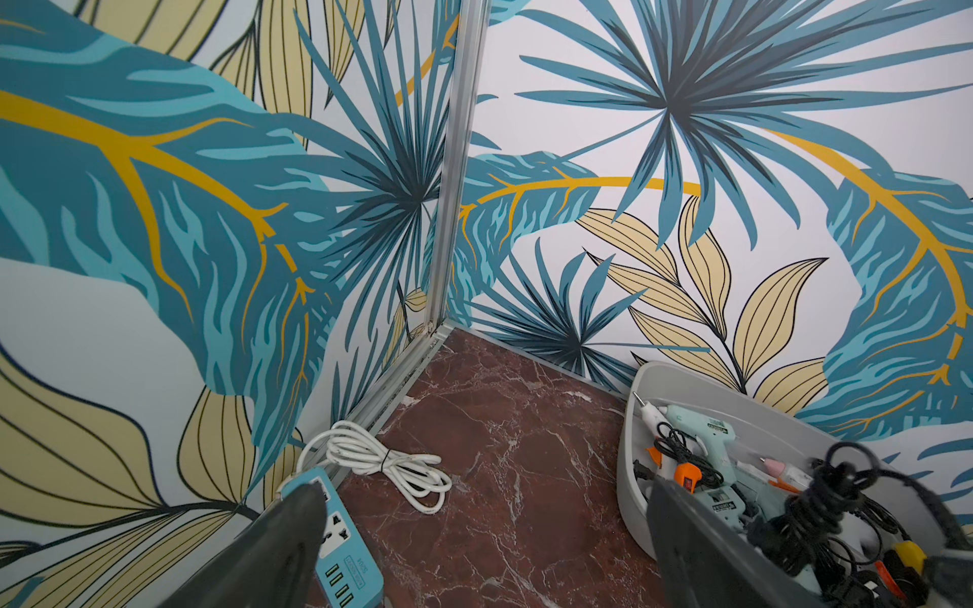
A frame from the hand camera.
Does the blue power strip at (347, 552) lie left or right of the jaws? left
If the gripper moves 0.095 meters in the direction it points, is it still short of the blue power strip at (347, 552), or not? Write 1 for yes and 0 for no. 1
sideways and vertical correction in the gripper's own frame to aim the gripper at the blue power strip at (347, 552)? 0.149 meters left, 0.303 meters down
